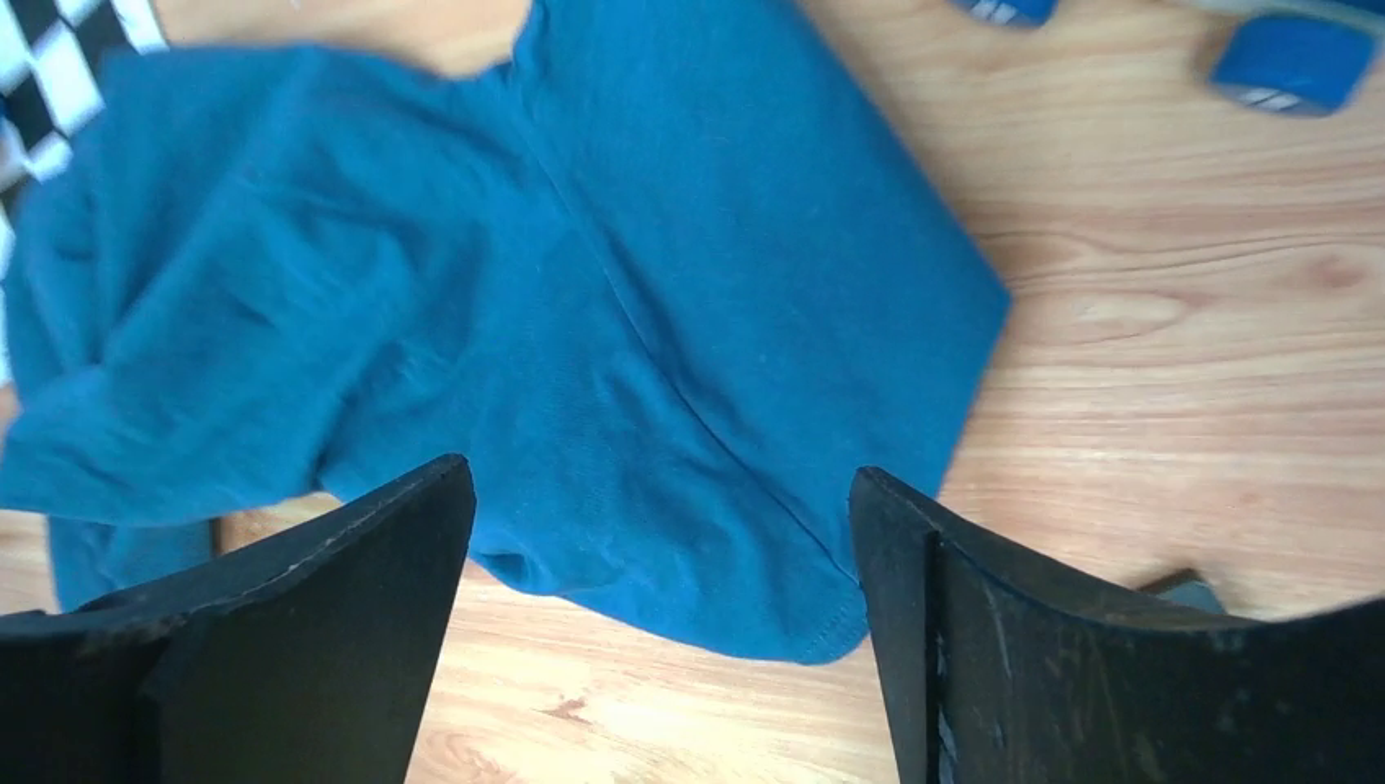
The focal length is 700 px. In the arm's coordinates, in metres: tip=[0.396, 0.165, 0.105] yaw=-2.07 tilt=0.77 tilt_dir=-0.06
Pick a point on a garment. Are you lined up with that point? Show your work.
Garment: pixel (598, 268)
Going straight down, the gripper lands at: (767, 396)
Gap right in the picture ≈ -0.060 m
Gap up in the picture ≈ 0.040 m
Picture right, in the arm's axes = (cos(yaw), sin(yaw)) = (cos(-2.07), sin(-2.07)) = (-0.479, -0.878)
Picture up, in the arm's axes = (-sin(yaw), cos(yaw)) = (0.878, -0.479)
Move = gap right * picture right + gap up * picture up = -0.060 * (-0.479, -0.878) + 0.040 * (0.878, -0.479) = (0.064, 0.034) m
Goal = tip + move = (0.396, 0.165) + (0.064, 0.034) = (0.460, 0.199) m
Distance to move = sqrt(0.064^2 + 0.034^2) = 0.072 m
Lined up (within 0.02 m)? 0.072 >= 0.02, so no
